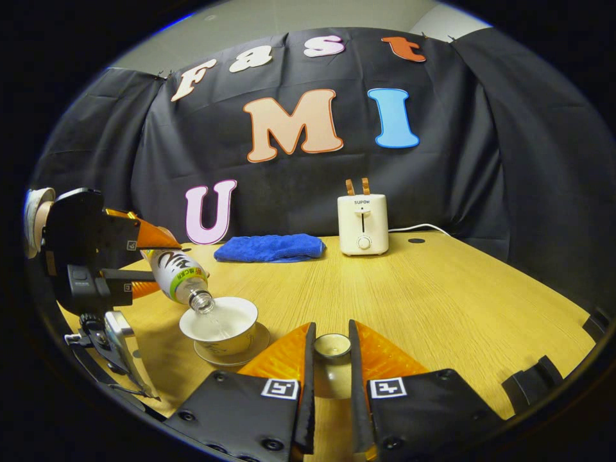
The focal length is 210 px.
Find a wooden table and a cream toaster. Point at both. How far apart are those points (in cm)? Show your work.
Wooden table: at (447, 301), depth ~ 27.3 cm
Cream toaster: at (362, 224), depth ~ 52.1 cm
Gap in the image plane ~ 18.3 cm
Depth gap = 52.1 - 27.3 = 24.8 cm
Distance = sqrt(gap in the image plane**2 + depth gap**2) = sqrt(18.3**2 + 24.8**2) = 30.8 cm
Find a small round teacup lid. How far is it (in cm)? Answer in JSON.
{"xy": [332, 347], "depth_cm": 12.6}
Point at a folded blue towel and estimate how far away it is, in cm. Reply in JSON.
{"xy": [270, 246], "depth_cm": 58.9}
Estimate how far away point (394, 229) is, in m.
0.774
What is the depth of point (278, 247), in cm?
58.5
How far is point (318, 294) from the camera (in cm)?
35.0
